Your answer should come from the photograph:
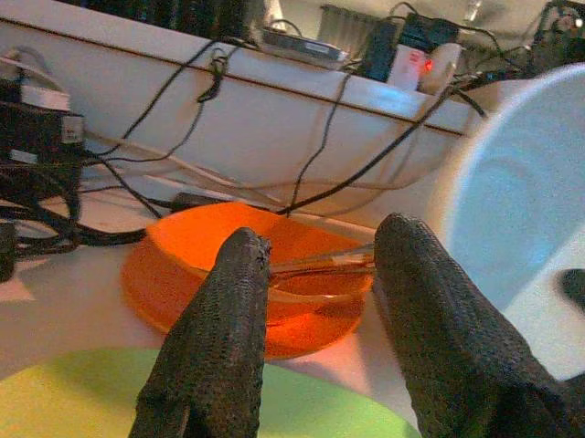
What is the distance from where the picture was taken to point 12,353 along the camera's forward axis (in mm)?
225

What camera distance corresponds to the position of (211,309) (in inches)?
2.63

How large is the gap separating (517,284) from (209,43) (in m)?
0.420

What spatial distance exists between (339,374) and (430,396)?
0.786 ft

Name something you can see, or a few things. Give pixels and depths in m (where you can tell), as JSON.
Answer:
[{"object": "blue plate", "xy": [531, 202], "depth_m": 0.187}, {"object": "orange bowl", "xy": [206, 237]}]

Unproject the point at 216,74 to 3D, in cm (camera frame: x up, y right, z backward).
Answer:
(18.3, -9.8, -45.3)

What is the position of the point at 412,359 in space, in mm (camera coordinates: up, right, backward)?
(-27, 23, -72)

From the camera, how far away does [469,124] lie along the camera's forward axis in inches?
18.79

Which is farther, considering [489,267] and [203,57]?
[203,57]

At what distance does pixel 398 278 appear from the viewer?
8.4 centimetres

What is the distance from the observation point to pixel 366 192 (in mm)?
519

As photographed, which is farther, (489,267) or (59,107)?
(59,107)

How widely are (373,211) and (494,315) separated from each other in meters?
0.470

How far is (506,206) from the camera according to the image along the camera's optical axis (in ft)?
0.596

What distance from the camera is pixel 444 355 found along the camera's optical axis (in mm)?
63

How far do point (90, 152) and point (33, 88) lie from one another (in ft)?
0.319

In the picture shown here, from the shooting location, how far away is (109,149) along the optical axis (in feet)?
1.672

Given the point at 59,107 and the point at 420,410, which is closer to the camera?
the point at 420,410
